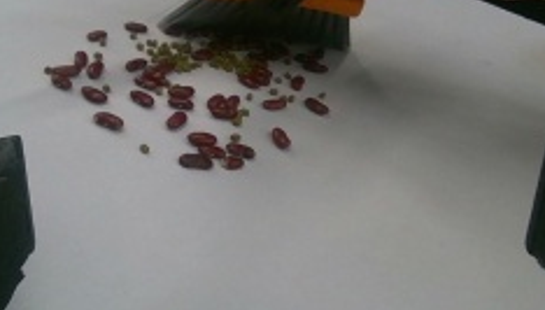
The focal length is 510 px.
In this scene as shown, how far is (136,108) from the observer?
282mm

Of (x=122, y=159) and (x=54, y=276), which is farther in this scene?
(x=122, y=159)

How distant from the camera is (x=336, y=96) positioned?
1.142ft

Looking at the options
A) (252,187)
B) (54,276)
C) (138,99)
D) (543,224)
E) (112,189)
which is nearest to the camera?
(543,224)

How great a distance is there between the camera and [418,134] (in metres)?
0.337

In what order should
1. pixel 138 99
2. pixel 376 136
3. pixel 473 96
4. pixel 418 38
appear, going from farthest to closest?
1. pixel 418 38
2. pixel 473 96
3. pixel 376 136
4. pixel 138 99

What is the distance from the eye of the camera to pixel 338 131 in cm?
31.6

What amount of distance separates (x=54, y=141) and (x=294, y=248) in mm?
130

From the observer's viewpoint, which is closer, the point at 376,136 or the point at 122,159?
the point at 122,159

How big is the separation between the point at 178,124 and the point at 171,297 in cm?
10.8

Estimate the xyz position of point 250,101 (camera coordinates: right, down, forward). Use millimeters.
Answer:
(-14, -34, 316)

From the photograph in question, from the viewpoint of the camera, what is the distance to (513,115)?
1.279 feet

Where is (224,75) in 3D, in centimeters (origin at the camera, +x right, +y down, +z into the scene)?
(-3.2, -5.2, 33.0)

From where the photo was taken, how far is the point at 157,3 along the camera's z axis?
1.271ft

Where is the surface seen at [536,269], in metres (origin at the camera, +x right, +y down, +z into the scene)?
(0.130, 0.057, 0.264)

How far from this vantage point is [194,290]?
202 mm

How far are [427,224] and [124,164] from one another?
158mm

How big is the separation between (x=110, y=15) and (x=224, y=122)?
13.8 cm

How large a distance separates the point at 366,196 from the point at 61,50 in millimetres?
206

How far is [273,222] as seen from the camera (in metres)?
0.243

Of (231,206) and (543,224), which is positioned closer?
(543,224)

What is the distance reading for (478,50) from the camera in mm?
476

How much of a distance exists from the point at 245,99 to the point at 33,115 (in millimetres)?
126
